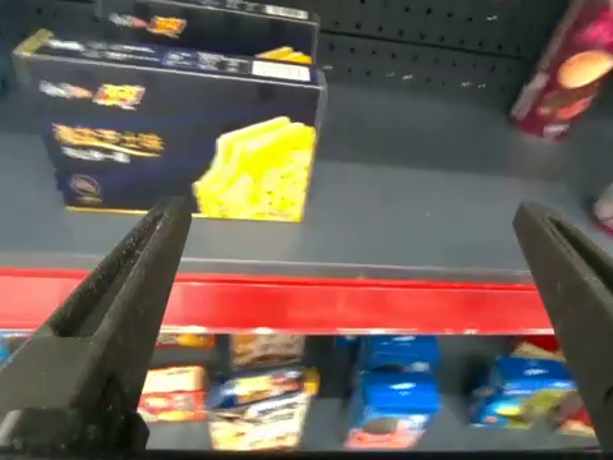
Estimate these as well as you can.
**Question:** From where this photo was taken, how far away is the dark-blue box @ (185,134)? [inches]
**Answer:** 10.0

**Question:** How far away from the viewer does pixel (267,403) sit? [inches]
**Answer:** 18.7

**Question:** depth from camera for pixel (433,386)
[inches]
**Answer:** 21.4

